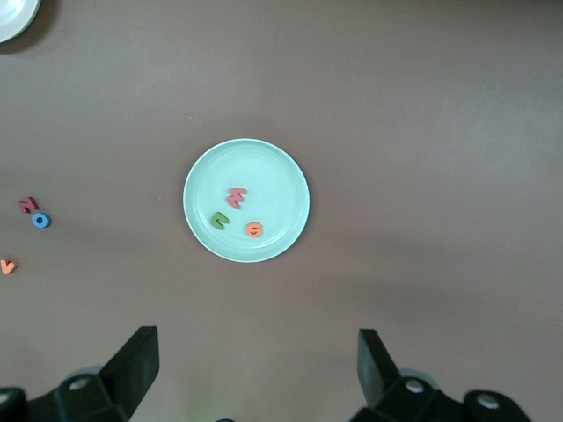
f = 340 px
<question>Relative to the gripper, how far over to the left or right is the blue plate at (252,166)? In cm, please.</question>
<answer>Should be 3 cm to the left.</answer>
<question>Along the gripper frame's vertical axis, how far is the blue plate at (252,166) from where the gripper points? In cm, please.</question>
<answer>Shift 9 cm up to line up.</answer>
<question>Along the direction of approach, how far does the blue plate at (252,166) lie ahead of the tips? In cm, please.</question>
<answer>The blue plate at (252,166): 39 cm.</answer>
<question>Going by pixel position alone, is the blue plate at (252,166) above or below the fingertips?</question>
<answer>The blue plate at (252,166) appears above the fingertips in the image.</answer>
